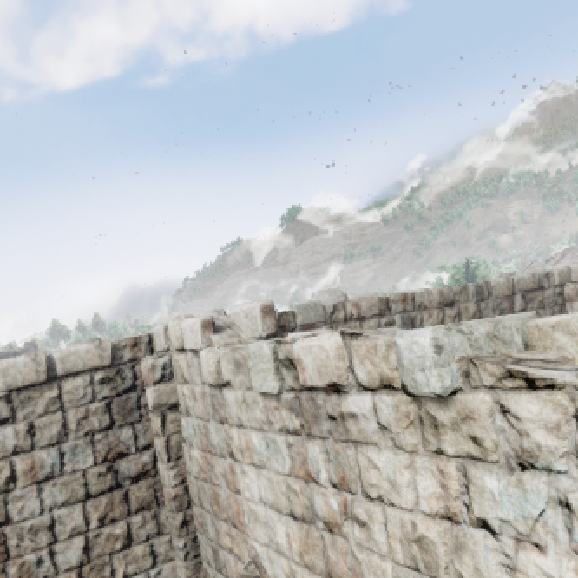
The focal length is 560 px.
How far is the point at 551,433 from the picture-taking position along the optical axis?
8.70 feet

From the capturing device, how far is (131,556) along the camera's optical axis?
23.4ft

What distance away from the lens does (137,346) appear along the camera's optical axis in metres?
7.59

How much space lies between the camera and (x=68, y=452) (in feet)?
22.8

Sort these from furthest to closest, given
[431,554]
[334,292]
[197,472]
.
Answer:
[334,292], [197,472], [431,554]

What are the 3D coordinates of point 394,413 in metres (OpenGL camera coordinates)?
(0.69, -0.84, -3.59)

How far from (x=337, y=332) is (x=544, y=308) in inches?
383

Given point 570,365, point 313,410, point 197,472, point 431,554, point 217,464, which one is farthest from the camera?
point 197,472

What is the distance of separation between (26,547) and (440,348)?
243 inches

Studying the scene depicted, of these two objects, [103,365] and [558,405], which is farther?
[103,365]

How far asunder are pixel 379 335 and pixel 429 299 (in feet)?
23.2

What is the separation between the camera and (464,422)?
3.11 meters

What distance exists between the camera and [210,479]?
656cm

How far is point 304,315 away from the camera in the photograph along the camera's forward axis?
903cm

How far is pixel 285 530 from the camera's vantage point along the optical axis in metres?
5.00

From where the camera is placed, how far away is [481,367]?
2970mm

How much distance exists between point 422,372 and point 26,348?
66.5 metres

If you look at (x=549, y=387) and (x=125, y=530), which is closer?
(x=549, y=387)

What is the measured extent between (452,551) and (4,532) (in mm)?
5781

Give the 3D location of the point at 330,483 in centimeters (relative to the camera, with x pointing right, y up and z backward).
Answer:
(33, -159, -430)

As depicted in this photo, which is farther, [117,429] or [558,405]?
[117,429]

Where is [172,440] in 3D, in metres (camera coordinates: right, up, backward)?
(-1.59, -2.10, -7.29)

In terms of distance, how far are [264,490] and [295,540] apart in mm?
645
